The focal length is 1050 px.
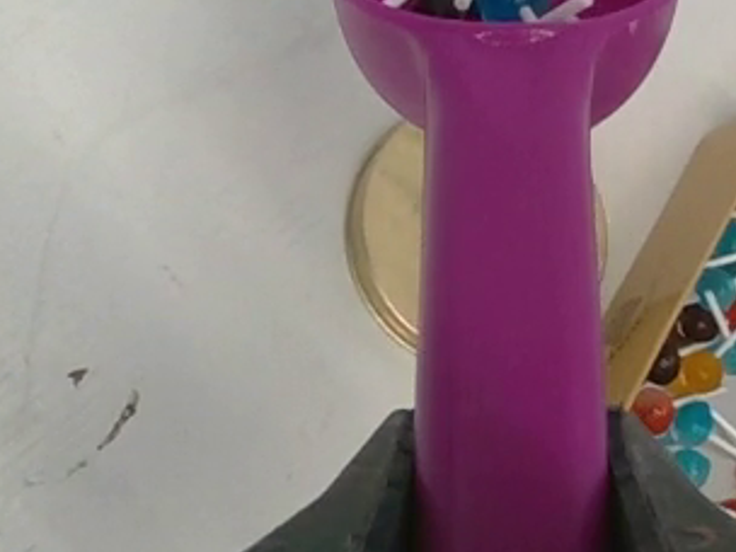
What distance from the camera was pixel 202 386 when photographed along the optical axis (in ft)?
0.986

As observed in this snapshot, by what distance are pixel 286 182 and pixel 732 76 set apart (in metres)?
0.172

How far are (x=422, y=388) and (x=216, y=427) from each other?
0.186 meters

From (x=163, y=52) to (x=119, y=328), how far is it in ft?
0.265

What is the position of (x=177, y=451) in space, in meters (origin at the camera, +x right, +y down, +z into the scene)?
(-0.050, 0.048, 0.295)

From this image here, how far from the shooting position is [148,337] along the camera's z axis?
0.981ft

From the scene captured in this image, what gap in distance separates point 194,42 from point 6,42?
0.050 m

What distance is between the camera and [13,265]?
293 millimetres

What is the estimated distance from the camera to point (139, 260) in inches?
11.90

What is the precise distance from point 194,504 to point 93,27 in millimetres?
136

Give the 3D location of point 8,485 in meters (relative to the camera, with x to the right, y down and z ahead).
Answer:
(-0.091, 0.054, 0.283)

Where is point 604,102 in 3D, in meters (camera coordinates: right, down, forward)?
(0.035, -0.026, 0.152)

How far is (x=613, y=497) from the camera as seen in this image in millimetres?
113

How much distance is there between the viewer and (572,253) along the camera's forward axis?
12.6 centimetres

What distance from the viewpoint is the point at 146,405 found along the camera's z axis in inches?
11.65

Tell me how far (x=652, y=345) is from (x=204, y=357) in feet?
0.413

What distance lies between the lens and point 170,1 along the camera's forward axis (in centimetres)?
31.7

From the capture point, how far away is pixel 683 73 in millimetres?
365
